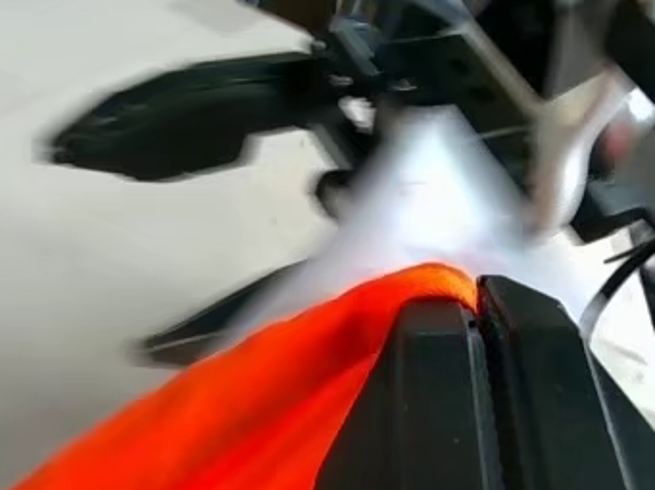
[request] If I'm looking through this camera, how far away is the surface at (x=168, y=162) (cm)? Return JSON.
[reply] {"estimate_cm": 20.1}
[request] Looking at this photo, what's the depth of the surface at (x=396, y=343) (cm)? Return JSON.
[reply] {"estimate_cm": 7.9}
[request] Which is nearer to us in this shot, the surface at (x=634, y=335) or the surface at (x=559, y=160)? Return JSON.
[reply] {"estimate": "surface at (x=559, y=160)"}
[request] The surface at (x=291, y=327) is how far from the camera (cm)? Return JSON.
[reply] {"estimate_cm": 11.4}
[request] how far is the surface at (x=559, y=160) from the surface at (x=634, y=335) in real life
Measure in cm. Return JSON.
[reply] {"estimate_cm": 34.6}
